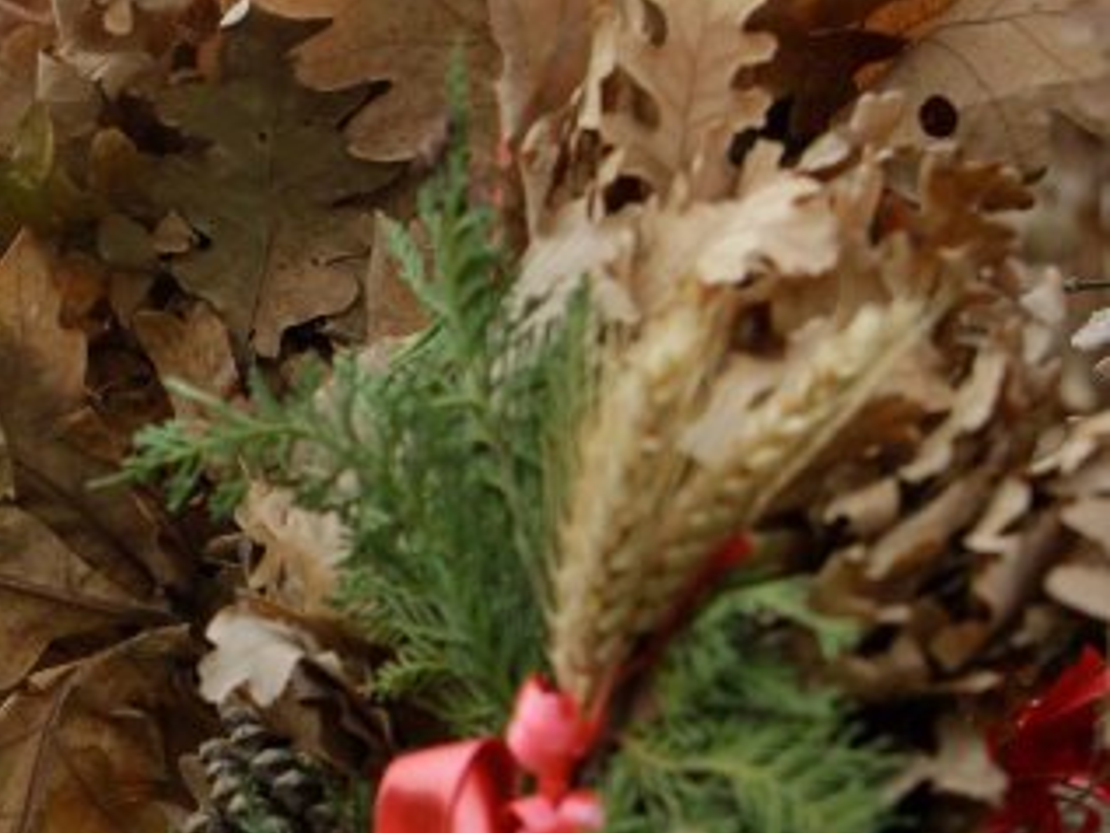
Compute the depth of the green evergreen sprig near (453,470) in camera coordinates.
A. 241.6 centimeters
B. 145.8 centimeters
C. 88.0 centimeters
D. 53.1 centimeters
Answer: C.
